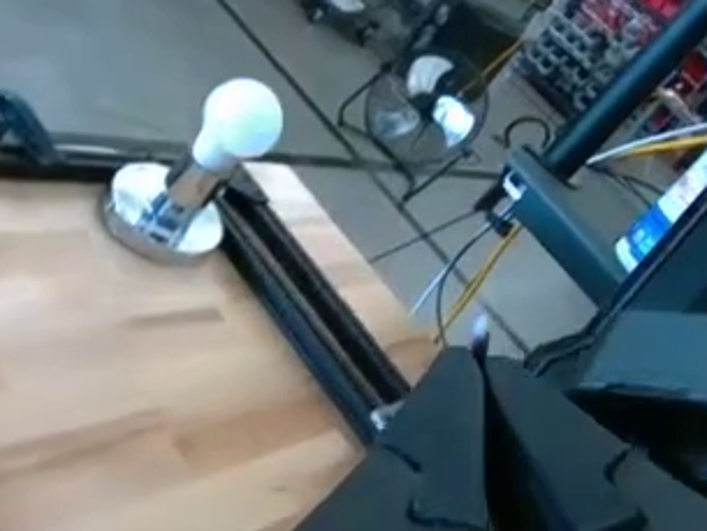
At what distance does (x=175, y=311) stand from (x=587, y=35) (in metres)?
4.895

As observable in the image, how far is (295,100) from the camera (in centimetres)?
342.8

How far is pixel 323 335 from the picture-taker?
0.624 meters

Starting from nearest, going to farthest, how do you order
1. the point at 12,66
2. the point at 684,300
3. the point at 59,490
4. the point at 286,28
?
the point at 59,490, the point at 684,300, the point at 12,66, the point at 286,28

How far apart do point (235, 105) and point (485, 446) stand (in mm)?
504

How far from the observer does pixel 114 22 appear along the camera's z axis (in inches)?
116.42

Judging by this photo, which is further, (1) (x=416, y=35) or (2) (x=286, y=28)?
(1) (x=416, y=35)

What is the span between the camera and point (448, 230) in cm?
329.8

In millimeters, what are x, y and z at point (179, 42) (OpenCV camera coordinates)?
(-711, -921, 3159)

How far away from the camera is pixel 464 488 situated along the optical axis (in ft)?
0.219

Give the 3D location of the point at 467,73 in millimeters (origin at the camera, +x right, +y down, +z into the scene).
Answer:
(520, -872, 3362)

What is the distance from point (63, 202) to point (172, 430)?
21.1cm

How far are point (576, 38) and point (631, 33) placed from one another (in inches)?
14.26

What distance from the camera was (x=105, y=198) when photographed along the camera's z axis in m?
0.623

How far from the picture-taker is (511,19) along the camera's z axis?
462.6 centimetres

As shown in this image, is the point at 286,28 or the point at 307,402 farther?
the point at 286,28

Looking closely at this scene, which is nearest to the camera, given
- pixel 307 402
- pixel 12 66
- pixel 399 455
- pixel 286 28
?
pixel 399 455

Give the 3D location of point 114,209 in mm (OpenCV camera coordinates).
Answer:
(-181, -43, 592)

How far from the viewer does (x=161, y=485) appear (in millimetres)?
453

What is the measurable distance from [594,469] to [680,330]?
0.441 ft

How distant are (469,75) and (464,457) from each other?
11.326ft

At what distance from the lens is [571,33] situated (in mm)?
4920

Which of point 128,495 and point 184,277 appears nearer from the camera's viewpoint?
point 128,495
